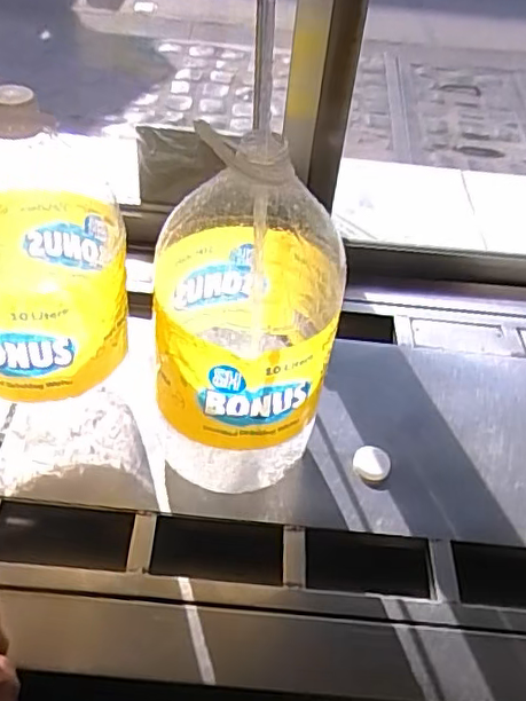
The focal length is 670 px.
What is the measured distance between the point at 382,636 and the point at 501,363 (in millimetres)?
514

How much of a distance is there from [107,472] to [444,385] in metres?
0.519

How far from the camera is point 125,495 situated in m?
0.823

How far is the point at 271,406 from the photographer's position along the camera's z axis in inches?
27.82

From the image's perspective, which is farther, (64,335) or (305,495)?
(305,495)

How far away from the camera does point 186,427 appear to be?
74.8 cm

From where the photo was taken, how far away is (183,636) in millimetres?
714

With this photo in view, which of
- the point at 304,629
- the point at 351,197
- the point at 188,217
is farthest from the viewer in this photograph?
the point at 351,197

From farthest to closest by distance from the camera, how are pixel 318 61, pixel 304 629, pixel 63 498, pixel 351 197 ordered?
pixel 351 197 → pixel 318 61 → pixel 63 498 → pixel 304 629

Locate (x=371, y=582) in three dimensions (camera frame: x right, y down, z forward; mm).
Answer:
(128, 272, 792)

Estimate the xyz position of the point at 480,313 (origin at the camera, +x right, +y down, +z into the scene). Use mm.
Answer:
(387, -67, 1192)

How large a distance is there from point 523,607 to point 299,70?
2.871 feet

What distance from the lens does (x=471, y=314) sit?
1196mm

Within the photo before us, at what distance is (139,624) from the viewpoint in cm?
71.7

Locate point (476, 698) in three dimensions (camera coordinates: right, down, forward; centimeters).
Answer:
(21.9, 35.8, 69.9)

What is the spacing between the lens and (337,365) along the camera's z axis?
3.380 feet

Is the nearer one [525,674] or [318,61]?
[525,674]

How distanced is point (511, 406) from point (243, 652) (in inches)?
21.77

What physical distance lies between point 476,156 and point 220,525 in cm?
234.8

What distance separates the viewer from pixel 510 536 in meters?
0.851

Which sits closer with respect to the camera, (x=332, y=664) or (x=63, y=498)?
(x=332, y=664)

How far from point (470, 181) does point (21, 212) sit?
3.778 feet

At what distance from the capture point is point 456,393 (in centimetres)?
101.6
